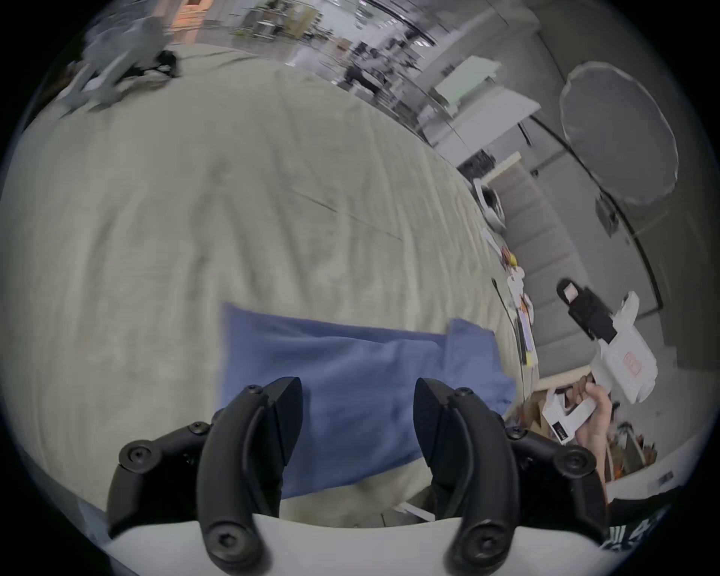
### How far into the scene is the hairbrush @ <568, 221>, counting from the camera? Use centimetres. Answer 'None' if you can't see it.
None

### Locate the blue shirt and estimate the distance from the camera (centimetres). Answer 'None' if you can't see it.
<350, 390>, 17.5cm

